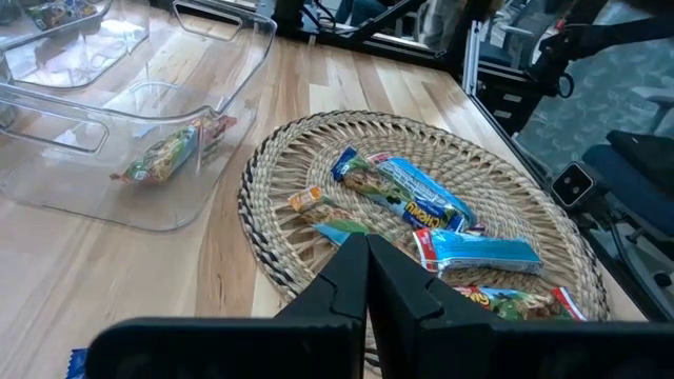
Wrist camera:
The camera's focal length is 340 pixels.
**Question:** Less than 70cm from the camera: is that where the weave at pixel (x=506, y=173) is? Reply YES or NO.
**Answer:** YES

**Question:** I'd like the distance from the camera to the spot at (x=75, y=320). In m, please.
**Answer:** It's roughly 0.199m from the lens.

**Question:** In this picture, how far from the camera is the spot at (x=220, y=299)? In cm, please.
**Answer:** Maybe 23.0cm.

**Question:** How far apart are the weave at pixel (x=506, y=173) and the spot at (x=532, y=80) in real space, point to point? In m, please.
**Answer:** Around 0.650m.

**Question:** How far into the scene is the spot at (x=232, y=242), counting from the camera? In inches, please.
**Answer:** Around 10.6in.

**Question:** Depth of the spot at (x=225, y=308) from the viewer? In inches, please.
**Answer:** The camera is 8.9in from the spot at (x=225, y=308).

